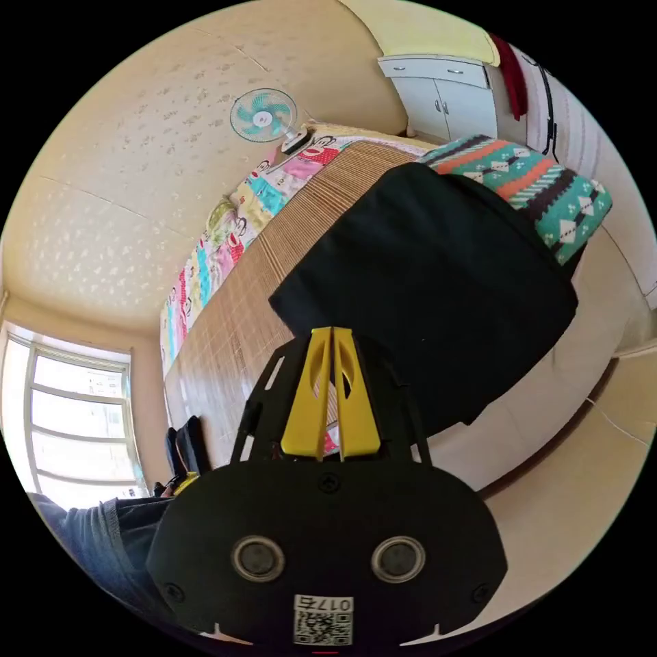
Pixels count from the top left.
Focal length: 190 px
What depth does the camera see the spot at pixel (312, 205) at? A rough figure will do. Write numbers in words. five hundred fifty-six millimetres
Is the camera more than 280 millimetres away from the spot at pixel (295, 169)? yes
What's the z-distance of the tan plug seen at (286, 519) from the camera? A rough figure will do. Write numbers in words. tan plug not found
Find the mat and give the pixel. (246, 321)
